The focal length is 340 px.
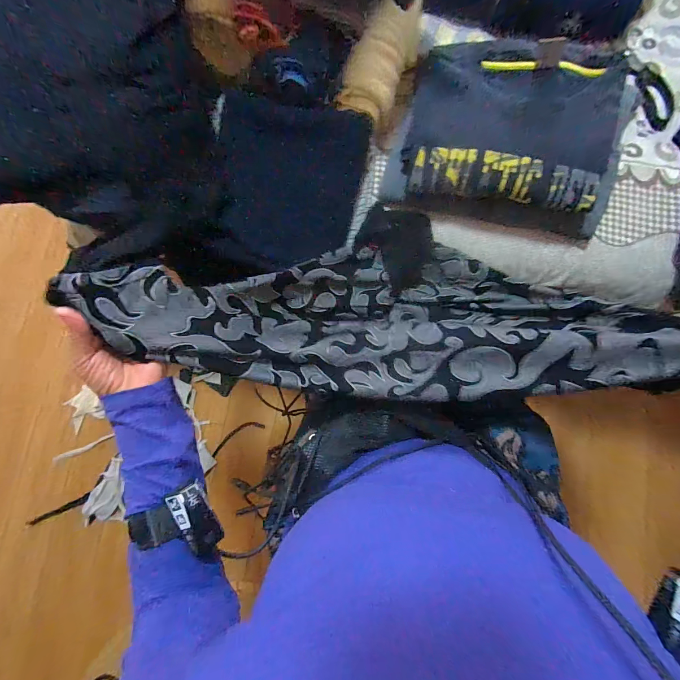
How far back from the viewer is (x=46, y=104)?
296 millimetres

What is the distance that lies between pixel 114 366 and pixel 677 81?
2.825 feet

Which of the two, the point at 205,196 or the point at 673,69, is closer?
the point at 205,196

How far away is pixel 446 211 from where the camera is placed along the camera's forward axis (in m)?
0.49

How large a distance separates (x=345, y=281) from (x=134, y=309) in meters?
0.27

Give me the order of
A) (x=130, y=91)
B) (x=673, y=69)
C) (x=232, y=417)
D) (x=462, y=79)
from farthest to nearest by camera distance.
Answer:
1. (x=232, y=417)
2. (x=673, y=69)
3. (x=462, y=79)
4. (x=130, y=91)

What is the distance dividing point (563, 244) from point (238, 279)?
46.3 centimetres

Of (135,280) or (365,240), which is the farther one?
(365,240)

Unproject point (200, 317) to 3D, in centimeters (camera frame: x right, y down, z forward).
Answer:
(-16.1, -2.6, 39.6)

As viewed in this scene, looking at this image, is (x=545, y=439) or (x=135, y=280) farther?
(x=545, y=439)

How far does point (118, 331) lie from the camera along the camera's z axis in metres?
0.34

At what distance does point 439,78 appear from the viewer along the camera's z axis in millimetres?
482

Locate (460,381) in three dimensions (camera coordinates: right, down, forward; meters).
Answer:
(0.149, 0.051, 0.426)

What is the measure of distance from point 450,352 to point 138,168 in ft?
1.34

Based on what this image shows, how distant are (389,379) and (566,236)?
0.33 meters

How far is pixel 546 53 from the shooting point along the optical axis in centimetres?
44.6

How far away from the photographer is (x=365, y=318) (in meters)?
0.52

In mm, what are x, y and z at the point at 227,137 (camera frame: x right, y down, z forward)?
(-139, -252, 427)

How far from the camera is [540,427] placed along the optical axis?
511 mm

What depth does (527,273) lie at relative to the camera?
525mm

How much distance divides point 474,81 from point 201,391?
0.93 m

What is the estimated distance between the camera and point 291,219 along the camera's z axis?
47.6cm

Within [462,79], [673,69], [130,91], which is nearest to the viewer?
[130,91]
